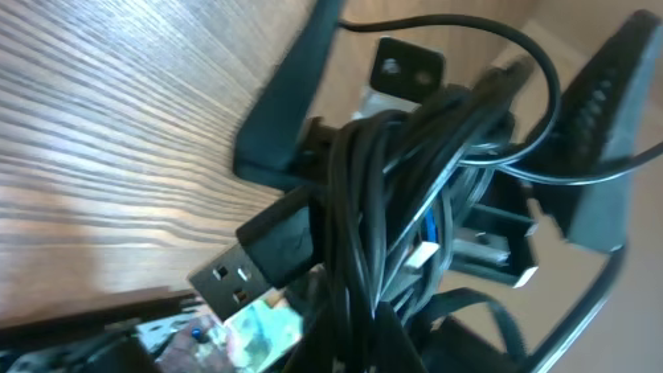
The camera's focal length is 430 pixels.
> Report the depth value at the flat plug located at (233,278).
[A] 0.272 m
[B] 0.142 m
B
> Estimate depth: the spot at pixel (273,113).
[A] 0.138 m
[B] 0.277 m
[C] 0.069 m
A
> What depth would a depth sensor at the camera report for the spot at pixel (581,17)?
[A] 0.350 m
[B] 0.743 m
B
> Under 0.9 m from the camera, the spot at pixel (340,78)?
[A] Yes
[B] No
A
